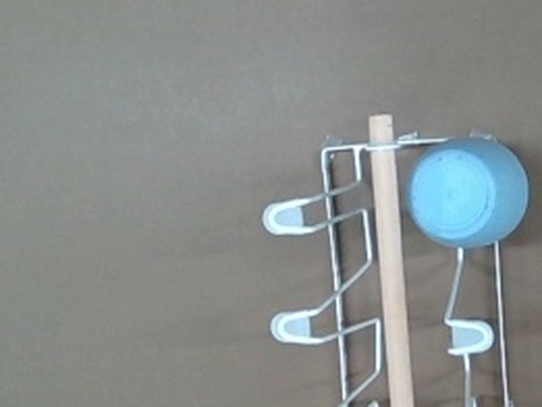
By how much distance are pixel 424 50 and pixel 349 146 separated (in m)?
0.093

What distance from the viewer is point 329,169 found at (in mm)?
636

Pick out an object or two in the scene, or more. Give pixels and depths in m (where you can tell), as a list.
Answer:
- white wire cup holder [470,337]
- light-blue cup [470,192]: 0.454 m

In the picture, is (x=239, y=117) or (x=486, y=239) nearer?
(x=486, y=239)

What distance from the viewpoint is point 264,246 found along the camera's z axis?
0.658 meters

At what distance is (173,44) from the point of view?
0.665 metres

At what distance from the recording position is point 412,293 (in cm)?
62.8

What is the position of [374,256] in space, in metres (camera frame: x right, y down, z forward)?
(0.082, 0.042, 0.633)

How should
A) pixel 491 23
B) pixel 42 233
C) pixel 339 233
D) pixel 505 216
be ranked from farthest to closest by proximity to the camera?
pixel 42 233 > pixel 339 233 > pixel 491 23 > pixel 505 216

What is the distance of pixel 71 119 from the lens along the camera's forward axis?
2.268ft

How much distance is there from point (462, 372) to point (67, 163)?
361 mm

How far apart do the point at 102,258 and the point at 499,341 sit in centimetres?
33.0

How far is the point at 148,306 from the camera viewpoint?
0.686 m

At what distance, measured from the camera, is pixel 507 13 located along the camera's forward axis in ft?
1.956

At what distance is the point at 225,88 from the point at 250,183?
0.252ft

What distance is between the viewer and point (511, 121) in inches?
23.63

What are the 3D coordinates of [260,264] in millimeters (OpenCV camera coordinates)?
(-7, 50, 660)

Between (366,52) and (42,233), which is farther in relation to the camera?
(42,233)
